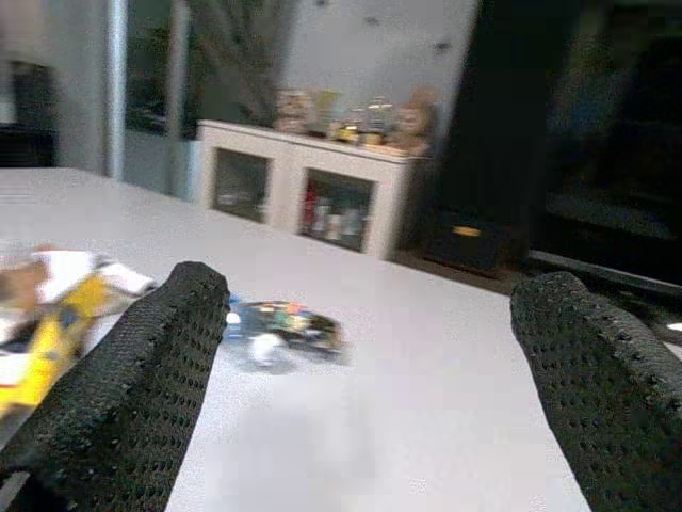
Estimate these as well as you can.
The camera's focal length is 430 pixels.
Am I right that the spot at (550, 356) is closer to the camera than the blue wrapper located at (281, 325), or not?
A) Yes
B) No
A) Yes
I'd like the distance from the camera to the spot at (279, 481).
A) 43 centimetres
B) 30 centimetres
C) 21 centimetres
B) 30 centimetres
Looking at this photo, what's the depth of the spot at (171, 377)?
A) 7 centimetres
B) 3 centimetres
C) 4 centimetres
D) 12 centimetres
A) 7 centimetres
